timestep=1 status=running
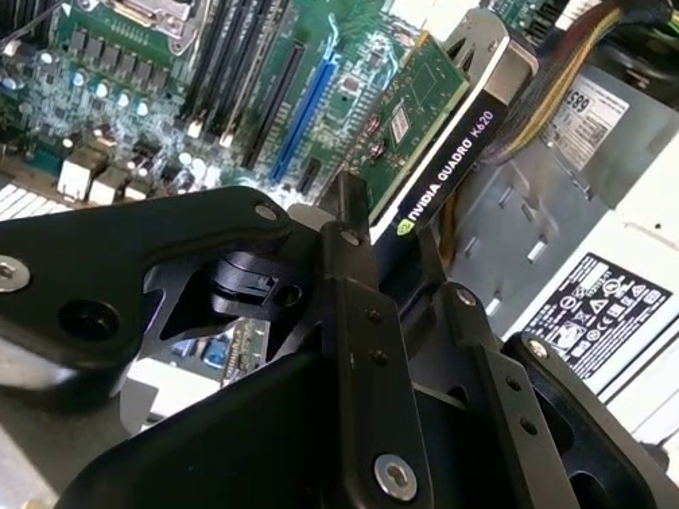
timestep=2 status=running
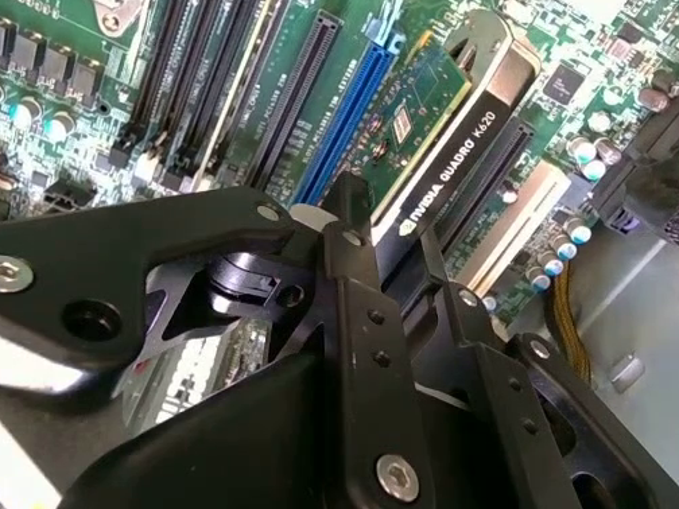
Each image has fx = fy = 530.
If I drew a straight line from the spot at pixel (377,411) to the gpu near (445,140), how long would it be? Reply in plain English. Measured point to point, the spot at pixel (377,411) and the gpu near (445,140) are 79 mm apart.
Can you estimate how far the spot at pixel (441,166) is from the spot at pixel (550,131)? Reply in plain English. Measured point to point, the spot at pixel (550,131) and the spot at pixel (441,166) are 91 mm apart.
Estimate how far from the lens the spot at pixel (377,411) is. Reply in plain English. The spot at pixel (377,411) has a depth from the camera of 72 mm.
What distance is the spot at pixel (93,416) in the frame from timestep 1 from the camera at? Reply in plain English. The camera sees the spot at pixel (93,416) in the frame from timestep 1 at a depth of 66 mm.
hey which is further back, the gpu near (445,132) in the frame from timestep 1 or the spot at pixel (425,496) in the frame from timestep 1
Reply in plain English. Between the gpu near (445,132) in the frame from timestep 1 and the spot at pixel (425,496) in the frame from timestep 1, the object deeper in the scene is the gpu near (445,132) in the frame from timestep 1.
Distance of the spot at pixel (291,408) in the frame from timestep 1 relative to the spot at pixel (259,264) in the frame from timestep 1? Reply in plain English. Taking depth into account, the spot at pixel (259,264) in the frame from timestep 1 and the spot at pixel (291,408) in the frame from timestep 1 are 39 mm apart.
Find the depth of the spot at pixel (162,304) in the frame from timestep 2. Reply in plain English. The distance between the lens and the spot at pixel (162,304) in the frame from timestep 2 is 99 mm.
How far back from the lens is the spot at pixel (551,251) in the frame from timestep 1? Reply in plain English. The estimated depth of the spot at pixel (551,251) in the frame from timestep 1 from the camera is 249 mm.
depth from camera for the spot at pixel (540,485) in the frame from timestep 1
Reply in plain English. Relative to the camera, the spot at pixel (540,485) in the frame from timestep 1 sits at a depth of 72 mm.
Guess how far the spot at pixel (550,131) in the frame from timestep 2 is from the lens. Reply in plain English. The photo places the spot at pixel (550,131) in the frame from timestep 2 at a depth of 200 mm.
